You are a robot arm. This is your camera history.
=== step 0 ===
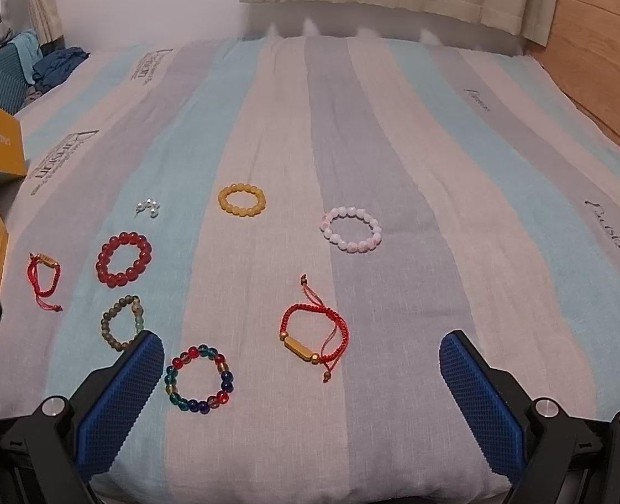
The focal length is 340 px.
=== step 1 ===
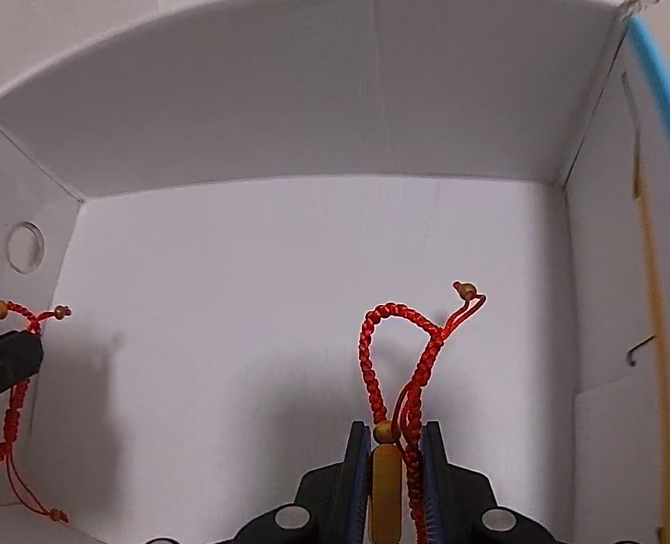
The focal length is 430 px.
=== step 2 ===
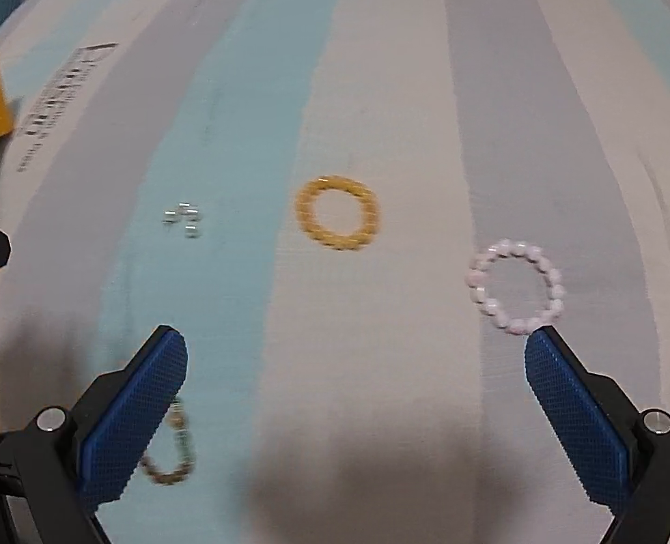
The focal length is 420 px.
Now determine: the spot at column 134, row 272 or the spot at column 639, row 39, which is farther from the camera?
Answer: The spot at column 639, row 39.
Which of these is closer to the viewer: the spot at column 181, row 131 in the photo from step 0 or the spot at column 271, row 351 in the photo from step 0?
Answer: The spot at column 271, row 351 in the photo from step 0.
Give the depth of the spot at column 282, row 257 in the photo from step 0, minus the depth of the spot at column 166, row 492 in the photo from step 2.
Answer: 127 mm.
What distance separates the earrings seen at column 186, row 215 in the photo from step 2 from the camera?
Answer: Around 344 mm.
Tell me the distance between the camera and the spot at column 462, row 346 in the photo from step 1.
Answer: Around 188 mm.
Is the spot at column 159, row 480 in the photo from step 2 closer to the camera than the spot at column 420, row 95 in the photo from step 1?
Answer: No.
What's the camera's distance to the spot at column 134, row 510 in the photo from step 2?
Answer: Around 246 mm.
